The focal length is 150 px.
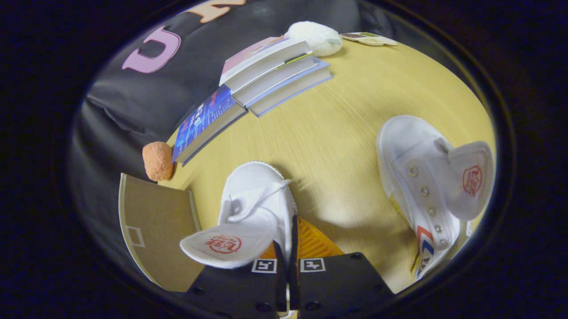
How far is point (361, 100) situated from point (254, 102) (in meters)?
0.168

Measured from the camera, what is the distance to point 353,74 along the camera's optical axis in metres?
0.194

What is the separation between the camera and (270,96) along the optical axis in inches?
8.47

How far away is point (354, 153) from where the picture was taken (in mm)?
155

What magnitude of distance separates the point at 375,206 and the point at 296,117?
0.174m

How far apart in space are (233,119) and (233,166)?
12.3 centimetres

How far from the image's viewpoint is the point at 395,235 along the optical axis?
0.104 m

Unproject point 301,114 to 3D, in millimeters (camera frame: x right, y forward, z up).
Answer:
(22, 207, 89)

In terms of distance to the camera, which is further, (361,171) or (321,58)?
(321,58)

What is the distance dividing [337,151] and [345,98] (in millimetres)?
103

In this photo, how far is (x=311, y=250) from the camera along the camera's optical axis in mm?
85

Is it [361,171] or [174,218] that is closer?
[361,171]

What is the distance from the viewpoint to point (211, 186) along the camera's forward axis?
242 millimetres

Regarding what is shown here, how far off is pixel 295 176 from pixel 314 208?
0.163ft

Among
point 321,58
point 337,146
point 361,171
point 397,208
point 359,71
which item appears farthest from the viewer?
point 321,58

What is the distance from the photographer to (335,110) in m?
0.185

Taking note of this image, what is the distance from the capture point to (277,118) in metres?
0.225

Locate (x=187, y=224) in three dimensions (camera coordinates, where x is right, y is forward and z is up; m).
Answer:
(-0.187, 0.204, -0.129)

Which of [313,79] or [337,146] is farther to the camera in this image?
[313,79]

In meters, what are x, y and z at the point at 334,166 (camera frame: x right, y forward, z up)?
(0.054, 0.160, -0.002)

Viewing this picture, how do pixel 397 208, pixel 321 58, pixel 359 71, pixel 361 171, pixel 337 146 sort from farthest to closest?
pixel 321 58 → pixel 359 71 → pixel 337 146 → pixel 361 171 → pixel 397 208

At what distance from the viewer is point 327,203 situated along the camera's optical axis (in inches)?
5.89

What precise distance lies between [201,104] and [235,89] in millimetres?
244
